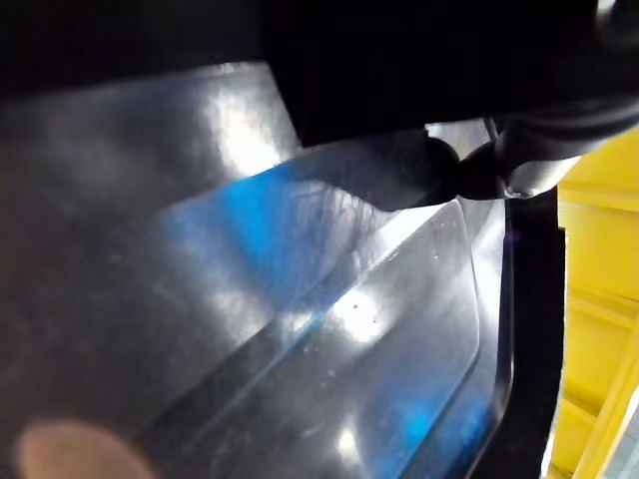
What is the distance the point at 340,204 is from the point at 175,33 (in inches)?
1.80

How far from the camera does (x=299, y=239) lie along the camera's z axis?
7.4 cm

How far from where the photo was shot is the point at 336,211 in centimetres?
7.8

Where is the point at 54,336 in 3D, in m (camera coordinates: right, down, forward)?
(-0.037, 0.011, 0.042)

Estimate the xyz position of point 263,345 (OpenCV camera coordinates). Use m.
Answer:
(-0.014, 0.020, 0.070)

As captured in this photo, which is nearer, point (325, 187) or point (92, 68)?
point (92, 68)

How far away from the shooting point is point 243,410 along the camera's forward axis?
6.7 centimetres

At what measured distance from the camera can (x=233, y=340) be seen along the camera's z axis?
0.07 metres

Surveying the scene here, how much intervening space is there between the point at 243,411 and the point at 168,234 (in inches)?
1.61

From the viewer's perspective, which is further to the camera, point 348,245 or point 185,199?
point 348,245

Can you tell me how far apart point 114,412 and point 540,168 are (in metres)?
0.09

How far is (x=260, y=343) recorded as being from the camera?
0.07 metres

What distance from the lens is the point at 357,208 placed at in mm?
81

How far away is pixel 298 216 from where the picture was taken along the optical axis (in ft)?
0.24

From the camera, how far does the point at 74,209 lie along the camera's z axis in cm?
4.6

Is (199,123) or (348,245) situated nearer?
(199,123)

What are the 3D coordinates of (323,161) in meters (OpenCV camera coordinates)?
(-0.001, -0.023, 0.075)

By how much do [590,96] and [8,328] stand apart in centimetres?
9.0

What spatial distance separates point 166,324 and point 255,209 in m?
0.03

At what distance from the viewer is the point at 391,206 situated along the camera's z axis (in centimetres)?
8.6

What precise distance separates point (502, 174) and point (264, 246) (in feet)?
0.18
